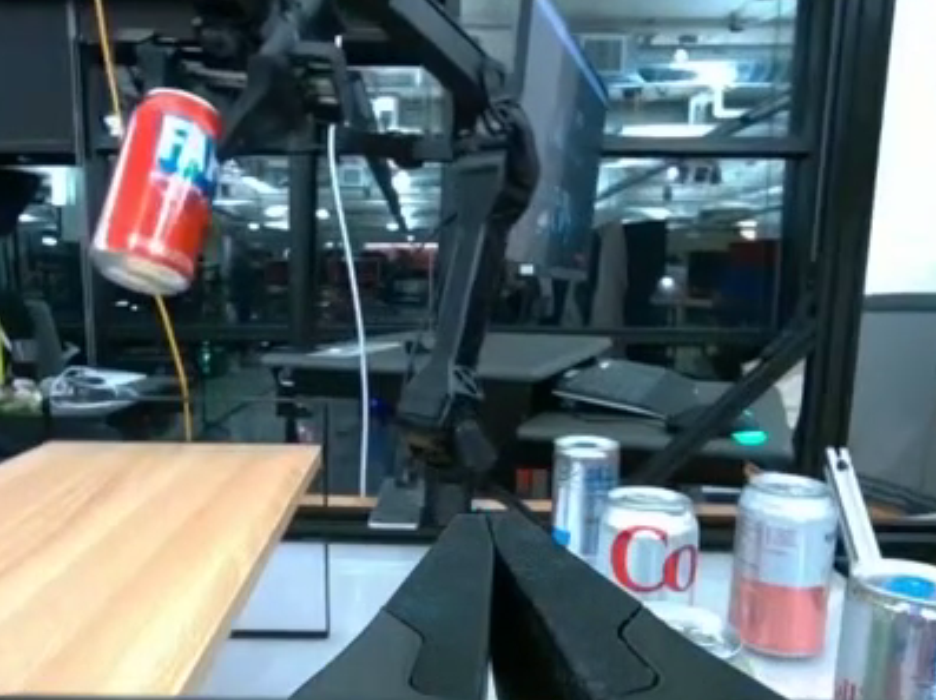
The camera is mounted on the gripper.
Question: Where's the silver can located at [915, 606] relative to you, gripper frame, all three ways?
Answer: 204 millimetres to the right; 132 millimetres down; 177 millimetres forward

